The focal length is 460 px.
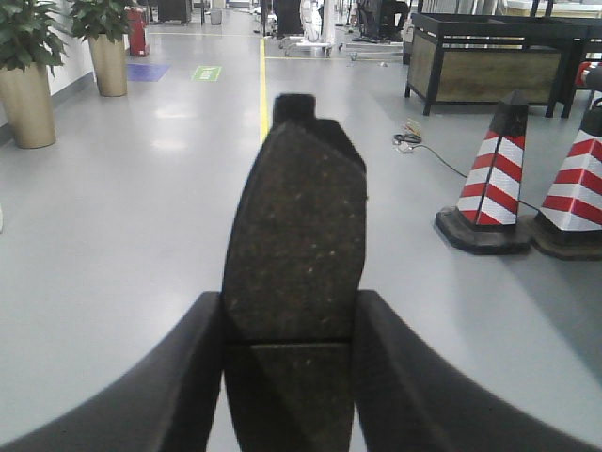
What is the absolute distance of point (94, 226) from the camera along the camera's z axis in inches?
83.55

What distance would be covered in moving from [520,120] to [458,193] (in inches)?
28.63

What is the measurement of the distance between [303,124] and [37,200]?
2.571 m

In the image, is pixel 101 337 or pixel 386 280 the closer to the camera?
pixel 101 337

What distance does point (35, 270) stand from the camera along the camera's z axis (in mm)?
1810

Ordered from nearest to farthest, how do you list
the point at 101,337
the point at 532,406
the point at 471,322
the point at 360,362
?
1. the point at 360,362
2. the point at 532,406
3. the point at 101,337
4. the point at 471,322

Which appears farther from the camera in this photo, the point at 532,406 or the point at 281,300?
the point at 532,406

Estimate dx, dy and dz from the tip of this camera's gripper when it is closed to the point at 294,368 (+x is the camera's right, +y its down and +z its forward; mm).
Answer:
(1, 12, -2)

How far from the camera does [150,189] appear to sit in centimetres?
247.3

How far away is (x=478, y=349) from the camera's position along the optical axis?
1497mm

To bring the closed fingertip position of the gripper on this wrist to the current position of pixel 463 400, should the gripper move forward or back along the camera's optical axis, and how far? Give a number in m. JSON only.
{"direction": "back", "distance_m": 0.047}

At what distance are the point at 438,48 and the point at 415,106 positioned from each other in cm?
58.2

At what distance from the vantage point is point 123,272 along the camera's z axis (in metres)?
1.807

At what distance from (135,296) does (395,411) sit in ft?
5.649

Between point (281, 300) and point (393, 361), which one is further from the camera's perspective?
point (281, 300)

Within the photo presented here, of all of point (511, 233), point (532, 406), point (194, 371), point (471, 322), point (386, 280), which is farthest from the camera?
point (511, 233)

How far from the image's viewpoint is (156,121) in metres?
3.518

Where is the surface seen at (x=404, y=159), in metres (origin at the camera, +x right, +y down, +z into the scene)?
(0.731, -0.296, 2.976)

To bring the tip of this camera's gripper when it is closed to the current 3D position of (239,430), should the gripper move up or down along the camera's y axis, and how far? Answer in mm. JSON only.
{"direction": "down", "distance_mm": 31}

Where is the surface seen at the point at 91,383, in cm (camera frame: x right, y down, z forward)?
(-56.7, 50.6, 132.7)

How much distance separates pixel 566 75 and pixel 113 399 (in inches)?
178.57

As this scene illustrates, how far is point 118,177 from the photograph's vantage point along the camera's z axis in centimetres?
260.6

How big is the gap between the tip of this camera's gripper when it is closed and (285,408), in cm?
2.3

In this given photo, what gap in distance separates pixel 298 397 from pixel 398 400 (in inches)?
1.70

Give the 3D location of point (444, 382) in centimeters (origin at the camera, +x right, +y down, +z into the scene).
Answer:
(2.6, 3.0, 7.9)

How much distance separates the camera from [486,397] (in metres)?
0.074

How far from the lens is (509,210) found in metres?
2.020
